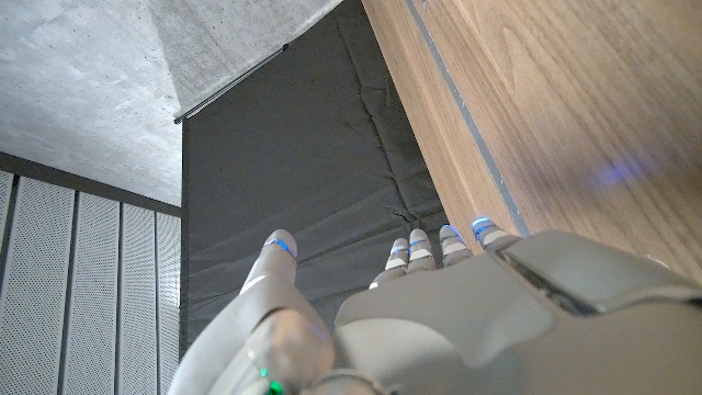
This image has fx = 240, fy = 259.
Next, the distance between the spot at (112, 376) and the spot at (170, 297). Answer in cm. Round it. 44 centimeters
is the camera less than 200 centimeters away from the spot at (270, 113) yes
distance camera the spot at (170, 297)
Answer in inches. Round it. 60 inches
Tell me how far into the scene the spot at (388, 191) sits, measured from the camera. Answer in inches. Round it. 25 inches
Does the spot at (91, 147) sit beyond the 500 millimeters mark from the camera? yes
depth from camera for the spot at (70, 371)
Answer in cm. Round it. 103 centimeters
